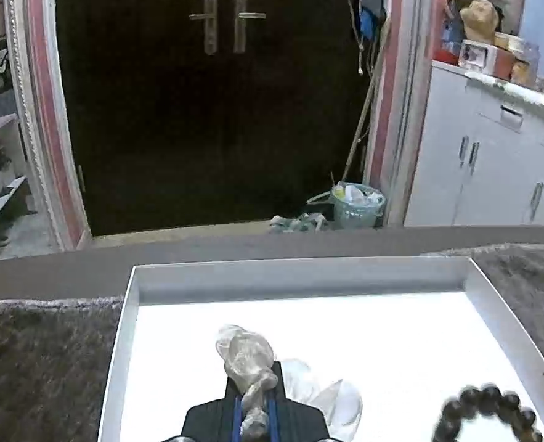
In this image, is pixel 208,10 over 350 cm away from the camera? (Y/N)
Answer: N
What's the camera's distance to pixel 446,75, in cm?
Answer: Around 135.9 cm.
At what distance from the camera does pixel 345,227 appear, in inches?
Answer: 70.8 in, roughly.
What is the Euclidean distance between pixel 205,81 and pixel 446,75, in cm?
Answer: approx 101.9 cm
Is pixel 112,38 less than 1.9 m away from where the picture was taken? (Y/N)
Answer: Y
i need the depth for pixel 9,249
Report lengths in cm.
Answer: Depth: 164.7 cm.
